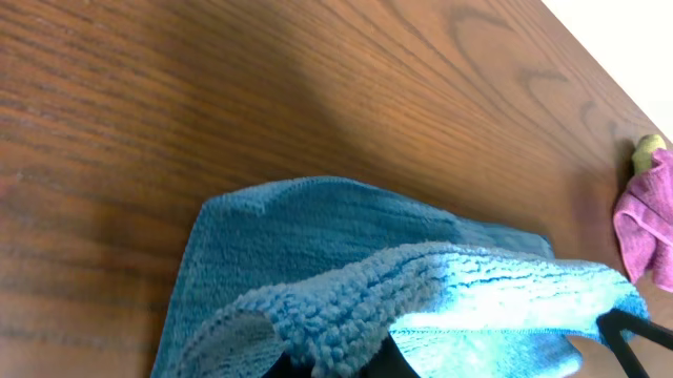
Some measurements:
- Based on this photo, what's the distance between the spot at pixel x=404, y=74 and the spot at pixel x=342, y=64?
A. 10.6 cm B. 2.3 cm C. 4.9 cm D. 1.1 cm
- C.
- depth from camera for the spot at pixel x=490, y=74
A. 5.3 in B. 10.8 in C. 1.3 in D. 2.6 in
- B.
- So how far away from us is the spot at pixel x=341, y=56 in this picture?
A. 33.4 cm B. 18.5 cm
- B.
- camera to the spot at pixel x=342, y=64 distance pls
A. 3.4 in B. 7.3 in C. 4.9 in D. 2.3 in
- B.
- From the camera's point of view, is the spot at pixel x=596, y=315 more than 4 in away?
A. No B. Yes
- B.
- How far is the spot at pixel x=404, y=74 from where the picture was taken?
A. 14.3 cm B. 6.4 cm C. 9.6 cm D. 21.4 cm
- D.
